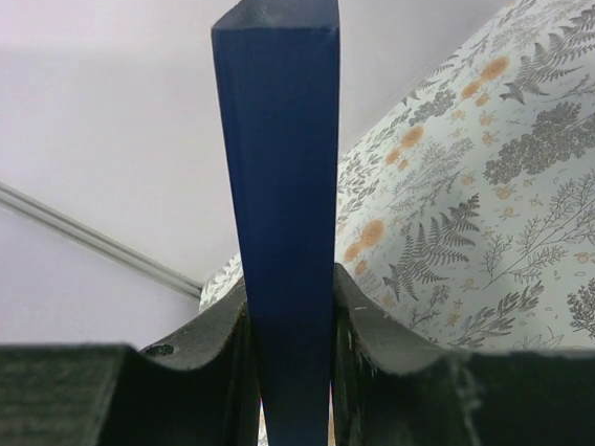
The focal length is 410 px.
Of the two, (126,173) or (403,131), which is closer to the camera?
(403,131)

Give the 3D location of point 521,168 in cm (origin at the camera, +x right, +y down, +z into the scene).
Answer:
(25.0, -6.1, 45.1)

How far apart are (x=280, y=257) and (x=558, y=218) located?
1.302 ft

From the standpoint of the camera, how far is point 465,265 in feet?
1.46

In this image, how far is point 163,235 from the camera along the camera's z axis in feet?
3.01

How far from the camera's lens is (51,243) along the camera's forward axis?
0.84 m

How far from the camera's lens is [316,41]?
0.06 m

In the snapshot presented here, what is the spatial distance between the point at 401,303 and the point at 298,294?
42.0cm

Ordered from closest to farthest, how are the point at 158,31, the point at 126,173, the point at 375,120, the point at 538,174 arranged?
the point at 538,174 → the point at 158,31 → the point at 375,120 → the point at 126,173

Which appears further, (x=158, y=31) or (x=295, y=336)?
(x=158, y=31)

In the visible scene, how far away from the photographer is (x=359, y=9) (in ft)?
2.12

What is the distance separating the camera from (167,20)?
0.65 metres

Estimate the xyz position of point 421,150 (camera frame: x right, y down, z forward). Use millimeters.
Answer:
(184, -108, 606)

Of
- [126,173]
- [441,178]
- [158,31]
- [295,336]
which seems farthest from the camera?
[126,173]

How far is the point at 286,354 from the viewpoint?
10.5cm

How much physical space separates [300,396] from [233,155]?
0.243 ft

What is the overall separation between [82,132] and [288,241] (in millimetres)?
804

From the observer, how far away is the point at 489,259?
1.392 feet

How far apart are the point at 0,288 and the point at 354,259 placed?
2.031 feet

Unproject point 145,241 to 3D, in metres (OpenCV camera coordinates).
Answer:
(-0.343, 0.041, 0.927)

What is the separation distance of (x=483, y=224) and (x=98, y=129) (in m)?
0.67

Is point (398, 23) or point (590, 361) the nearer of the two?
point (590, 361)

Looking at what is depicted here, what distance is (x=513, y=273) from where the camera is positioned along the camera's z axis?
15.56 inches
